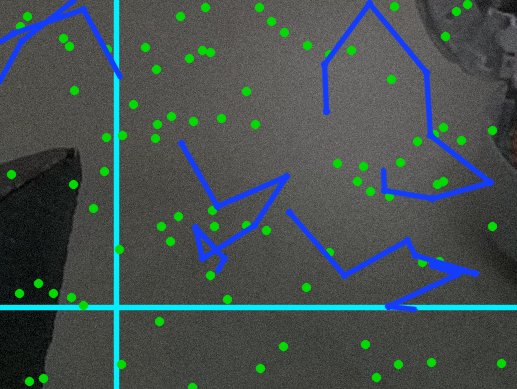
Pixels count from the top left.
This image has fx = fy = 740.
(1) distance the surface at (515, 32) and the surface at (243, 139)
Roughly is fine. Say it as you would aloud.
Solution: Eight centimetres.
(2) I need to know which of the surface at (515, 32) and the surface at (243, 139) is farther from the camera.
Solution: The surface at (243, 139).
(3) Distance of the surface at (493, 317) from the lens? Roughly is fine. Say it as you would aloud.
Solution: Sixteen centimetres.
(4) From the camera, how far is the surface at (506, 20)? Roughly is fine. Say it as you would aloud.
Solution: Eighteen centimetres.
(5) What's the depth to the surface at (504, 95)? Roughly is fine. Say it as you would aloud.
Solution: Nineteen centimetres.
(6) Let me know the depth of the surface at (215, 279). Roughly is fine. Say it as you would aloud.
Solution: Seventeen centimetres.
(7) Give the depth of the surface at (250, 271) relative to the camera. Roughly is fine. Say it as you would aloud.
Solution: Seventeen centimetres.
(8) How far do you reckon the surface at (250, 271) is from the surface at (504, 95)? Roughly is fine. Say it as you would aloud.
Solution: Eight centimetres.
